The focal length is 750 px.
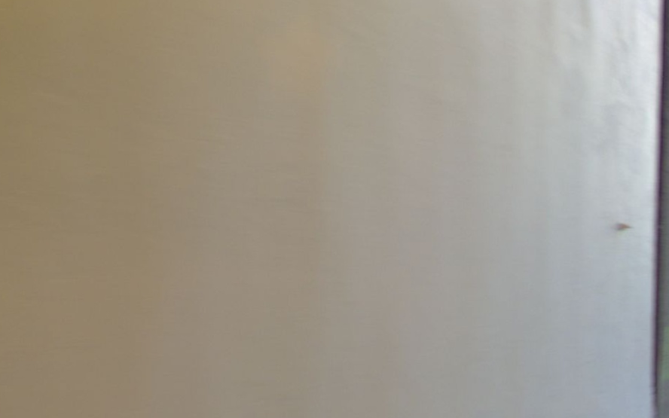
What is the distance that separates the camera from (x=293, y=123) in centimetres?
237

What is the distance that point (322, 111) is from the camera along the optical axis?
2438mm

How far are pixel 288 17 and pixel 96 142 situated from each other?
2.38ft

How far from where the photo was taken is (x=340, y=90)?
2460mm

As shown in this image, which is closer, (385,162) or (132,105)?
(132,105)

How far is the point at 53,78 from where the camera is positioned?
6.59 ft

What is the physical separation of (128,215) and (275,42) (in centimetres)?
69

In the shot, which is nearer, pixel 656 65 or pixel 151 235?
pixel 151 235

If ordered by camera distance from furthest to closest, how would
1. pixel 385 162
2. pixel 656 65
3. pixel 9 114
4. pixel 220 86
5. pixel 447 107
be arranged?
pixel 656 65 > pixel 447 107 > pixel 385 162 > pixel 220 86 > pixel 9 114

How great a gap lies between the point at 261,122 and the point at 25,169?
2.31 feet

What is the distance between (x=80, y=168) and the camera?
205cm

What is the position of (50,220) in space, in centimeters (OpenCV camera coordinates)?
(-78, 3, 201)

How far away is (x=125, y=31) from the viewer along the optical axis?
209 centimetres

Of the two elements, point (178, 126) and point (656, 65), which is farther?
point (656, 65)

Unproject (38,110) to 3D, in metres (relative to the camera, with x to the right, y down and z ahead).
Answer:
(-0.80, -0.26, 1.99)

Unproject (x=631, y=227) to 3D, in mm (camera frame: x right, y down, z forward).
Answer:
(1317, 79, 3396)

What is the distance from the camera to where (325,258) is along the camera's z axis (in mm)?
2433

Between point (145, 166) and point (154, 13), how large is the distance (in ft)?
1.39

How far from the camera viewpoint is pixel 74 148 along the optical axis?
6.72 ft

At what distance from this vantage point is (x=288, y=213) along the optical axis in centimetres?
237

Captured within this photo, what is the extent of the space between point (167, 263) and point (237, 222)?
253mm

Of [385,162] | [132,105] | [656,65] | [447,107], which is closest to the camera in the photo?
[132,105]

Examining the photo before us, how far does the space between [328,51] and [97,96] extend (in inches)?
30.4
